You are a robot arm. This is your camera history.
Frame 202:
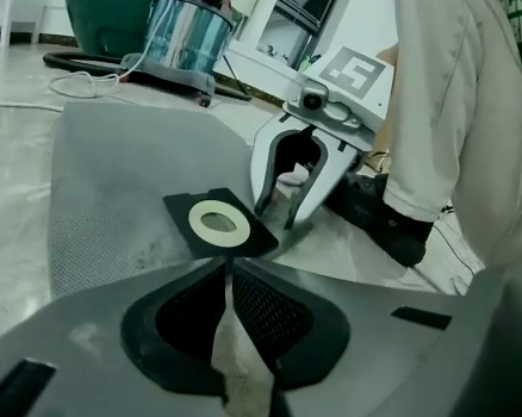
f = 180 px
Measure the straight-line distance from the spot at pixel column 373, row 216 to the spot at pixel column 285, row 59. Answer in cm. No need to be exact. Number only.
207
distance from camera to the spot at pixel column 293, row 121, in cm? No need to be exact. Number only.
18
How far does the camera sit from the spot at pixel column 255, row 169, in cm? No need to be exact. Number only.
17
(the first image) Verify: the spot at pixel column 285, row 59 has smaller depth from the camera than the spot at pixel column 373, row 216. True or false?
false
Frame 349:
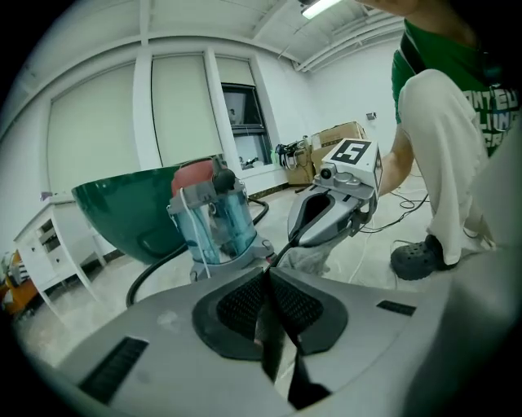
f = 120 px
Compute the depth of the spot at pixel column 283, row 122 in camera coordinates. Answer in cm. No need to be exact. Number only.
177
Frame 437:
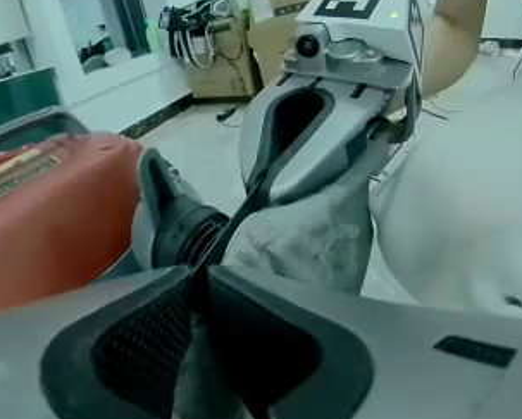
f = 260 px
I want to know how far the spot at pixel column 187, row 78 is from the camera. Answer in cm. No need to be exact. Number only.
155
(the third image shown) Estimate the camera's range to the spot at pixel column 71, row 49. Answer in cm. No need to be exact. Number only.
83
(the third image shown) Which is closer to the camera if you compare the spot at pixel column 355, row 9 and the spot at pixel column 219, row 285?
spot at pixel column 219, row 285
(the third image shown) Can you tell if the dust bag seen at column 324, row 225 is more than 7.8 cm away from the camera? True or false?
true
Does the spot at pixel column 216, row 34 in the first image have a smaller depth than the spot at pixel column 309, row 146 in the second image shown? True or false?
true
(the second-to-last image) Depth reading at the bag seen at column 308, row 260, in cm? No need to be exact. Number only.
13
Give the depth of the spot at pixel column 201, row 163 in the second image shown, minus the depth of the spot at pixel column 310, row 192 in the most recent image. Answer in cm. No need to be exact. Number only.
20
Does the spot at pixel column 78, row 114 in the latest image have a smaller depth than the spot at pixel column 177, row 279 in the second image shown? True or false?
false
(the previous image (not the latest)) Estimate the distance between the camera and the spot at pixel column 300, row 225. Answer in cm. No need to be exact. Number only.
16
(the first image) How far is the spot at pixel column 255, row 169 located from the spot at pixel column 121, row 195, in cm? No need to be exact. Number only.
14
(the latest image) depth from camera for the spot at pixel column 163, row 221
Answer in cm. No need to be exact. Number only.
16
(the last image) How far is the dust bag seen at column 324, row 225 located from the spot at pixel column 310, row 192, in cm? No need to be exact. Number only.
2
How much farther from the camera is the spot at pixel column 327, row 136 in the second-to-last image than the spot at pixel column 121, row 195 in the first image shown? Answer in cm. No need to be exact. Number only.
98
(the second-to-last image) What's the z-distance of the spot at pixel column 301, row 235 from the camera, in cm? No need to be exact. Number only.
15
